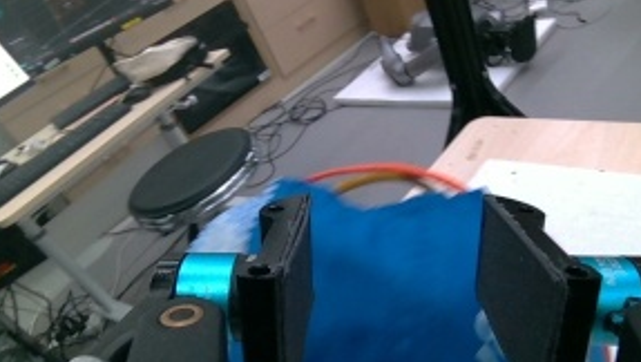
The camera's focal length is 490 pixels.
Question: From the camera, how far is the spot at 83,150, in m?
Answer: 1.311 metres

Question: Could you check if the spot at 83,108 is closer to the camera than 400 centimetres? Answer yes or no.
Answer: Yes

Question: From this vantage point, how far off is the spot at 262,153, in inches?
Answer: 96.0 inches

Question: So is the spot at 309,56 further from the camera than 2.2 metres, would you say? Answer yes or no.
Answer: Yes

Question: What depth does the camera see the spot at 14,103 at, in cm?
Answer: 213.5 centimetres

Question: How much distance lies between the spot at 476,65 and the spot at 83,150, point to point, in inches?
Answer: 42.2 inches

